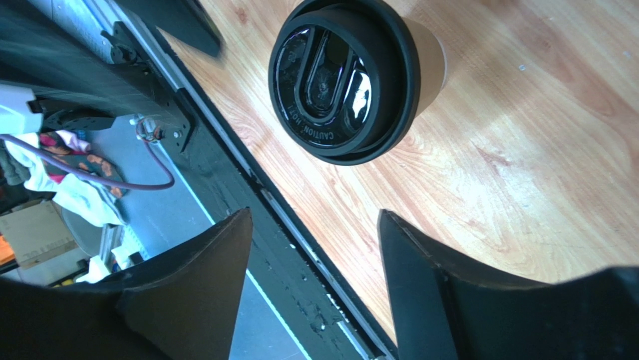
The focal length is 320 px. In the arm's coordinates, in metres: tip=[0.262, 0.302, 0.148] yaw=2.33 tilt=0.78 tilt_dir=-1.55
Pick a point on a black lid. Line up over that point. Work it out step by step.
Black lid: pixel (338, 74)
Spot straight below the gripper: (418, 147)
Offset right in the image ≈ -0.007 m
Offset up in the image ≈ 0.060 m
Image right, in the arm's axes = (cos(yaw), sin(yaw)) = (cos(2.33), sin(2.33)) = (-0.688, 0.725)
Image up, in the arm's axes = (-sin(yaw), cos(yaw)) = (-0.725, -0.688)
Move = offset right × image right + offset up × image up = -0.007 × (-0.688, 0.725) + 0.060 × (-0.725, -0.688) = (-0.039, -0.046) m
Goal = tip + move = (0.262, 0.302) + (-0.039, -0.046) = (0.223, 0.256) m
Distance to move = √((-0.039)² + (-0.046)²) = 0.060 m
Lined up before moving (within 0.02 m)? 0.060 ≥ 0.02, so no
